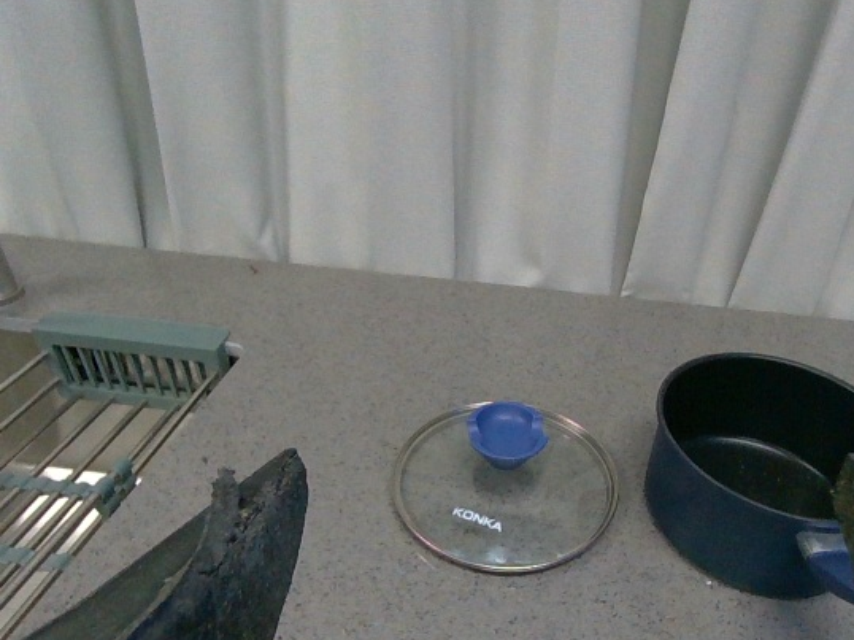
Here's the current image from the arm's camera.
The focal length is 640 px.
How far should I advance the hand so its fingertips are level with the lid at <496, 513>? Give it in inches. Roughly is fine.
10 inches
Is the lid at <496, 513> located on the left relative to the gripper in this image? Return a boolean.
true
